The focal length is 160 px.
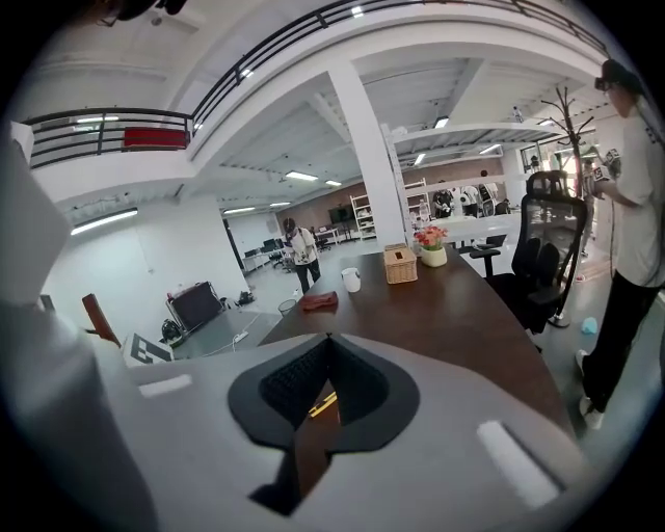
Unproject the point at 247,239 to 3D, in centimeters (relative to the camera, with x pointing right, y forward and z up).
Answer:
(-267.5, 454.0, 67.2)

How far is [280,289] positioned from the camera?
3.55 m

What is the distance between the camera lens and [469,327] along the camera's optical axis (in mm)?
311

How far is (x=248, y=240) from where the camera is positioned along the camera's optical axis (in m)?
4.56

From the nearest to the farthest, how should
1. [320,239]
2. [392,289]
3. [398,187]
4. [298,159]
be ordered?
[392,289], [398,187], [298,159], [320,239]

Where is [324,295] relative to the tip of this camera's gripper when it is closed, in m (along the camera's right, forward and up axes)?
(-0.029, 0.544, -0.094)

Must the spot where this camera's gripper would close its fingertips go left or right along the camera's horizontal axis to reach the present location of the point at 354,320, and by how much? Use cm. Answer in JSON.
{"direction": "right", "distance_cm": 7.8}

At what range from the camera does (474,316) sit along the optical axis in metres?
0.33

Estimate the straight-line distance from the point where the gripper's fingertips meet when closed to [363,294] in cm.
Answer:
54.3

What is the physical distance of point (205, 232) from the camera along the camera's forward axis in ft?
9.17

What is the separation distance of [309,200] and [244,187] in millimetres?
2072

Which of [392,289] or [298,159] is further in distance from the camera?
[298,159]

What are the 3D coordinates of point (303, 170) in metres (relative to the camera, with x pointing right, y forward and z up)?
(-0.775, 3.791, 2.388)

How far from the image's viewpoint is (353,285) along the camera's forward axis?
644 millimetres

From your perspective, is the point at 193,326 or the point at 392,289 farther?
the point at 193,326

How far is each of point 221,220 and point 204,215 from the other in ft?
1.43

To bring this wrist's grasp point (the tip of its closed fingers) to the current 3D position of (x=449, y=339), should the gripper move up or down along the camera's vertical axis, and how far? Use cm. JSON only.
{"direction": "down", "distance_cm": 13.9}

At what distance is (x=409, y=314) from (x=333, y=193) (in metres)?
4.90

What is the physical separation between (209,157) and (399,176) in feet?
7.13

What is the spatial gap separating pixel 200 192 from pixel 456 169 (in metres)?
6.75

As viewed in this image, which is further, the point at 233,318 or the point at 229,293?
the point at 229,293

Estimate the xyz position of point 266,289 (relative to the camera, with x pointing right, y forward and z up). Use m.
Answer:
(-1.685, 3.754, -0.721)

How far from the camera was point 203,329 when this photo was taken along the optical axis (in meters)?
2.00

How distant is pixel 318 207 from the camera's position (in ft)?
16.27

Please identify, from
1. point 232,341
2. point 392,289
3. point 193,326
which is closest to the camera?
point 392,289

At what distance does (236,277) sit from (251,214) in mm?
2266

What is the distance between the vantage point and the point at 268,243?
4.79 meters
